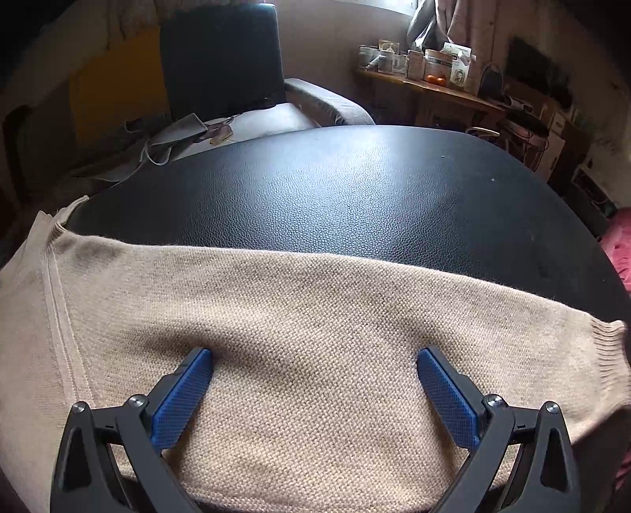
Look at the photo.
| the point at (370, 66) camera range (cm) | 67 |
